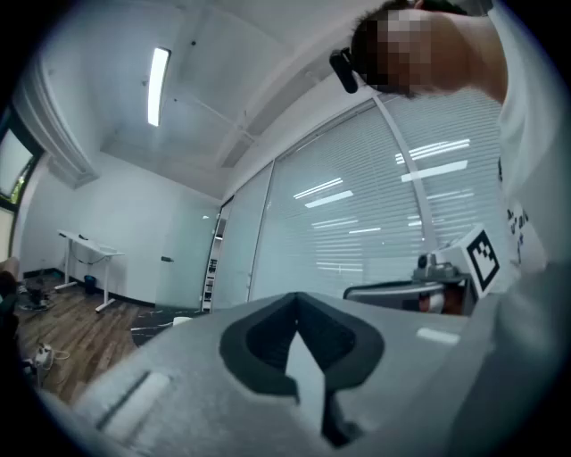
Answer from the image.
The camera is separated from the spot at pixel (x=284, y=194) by 108.8 cm.
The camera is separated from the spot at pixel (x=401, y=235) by 45.0 cm.
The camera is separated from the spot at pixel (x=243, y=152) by 263.1 cm.
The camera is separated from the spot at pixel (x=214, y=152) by 269.8 cm.
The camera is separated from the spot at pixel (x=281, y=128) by 153.4 cm.
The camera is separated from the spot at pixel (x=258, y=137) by 217.3 cm.
